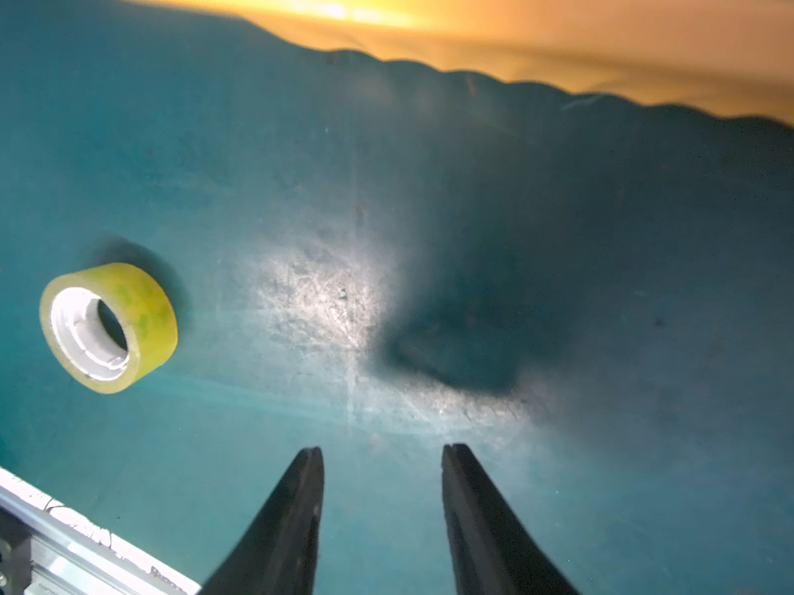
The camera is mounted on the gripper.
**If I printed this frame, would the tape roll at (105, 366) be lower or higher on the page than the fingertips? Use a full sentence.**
The tape roll at (105, 366) is higher in the frame.

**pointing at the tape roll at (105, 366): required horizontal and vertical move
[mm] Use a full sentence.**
Getting the TCP in line with the tape roll at (105, 366) takes 104 mm to the left and 6 mm up.

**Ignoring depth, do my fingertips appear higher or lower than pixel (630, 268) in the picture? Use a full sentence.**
In the picture, the fingertips appear lower than pixel (630, 268).

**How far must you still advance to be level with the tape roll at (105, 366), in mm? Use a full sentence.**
Only counting the approach direction, the tape roll at (105, 366) is forward of the fingertip plane by 39 mm.

